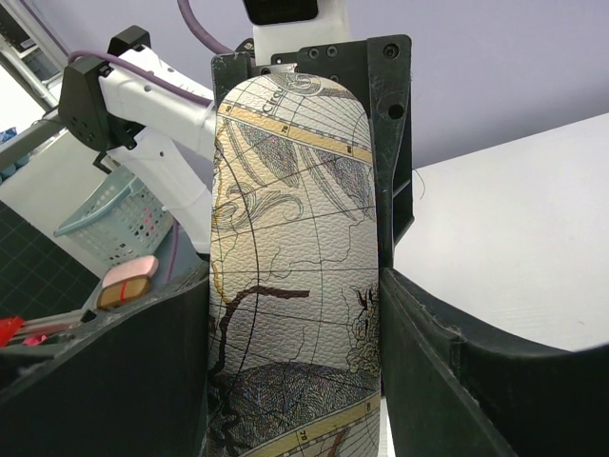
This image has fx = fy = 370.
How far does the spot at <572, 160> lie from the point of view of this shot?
55.8 cm.
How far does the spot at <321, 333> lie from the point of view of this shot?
12.4 cm.
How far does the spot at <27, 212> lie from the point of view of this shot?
212.7 cm.
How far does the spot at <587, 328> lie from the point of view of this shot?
38.6 cm.
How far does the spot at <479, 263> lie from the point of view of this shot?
50.3 cm.
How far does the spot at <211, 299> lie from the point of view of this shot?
12.6 cm.
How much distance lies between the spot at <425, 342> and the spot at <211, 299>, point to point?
7.2 cm.
